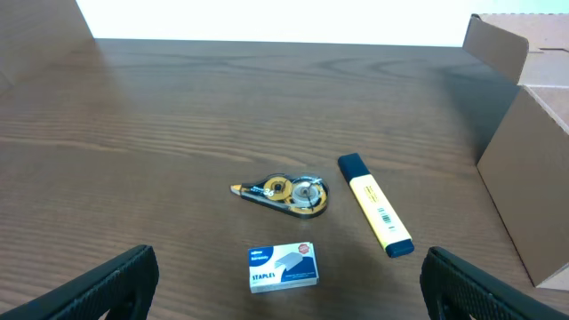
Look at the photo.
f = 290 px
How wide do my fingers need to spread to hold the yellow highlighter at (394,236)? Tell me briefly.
The real-world width of the yellow highlighter at (394,236) is close to 2.4cm.
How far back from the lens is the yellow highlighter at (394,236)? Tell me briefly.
The yellow highlighter at (394,236) sits 24.0cm from the camera.
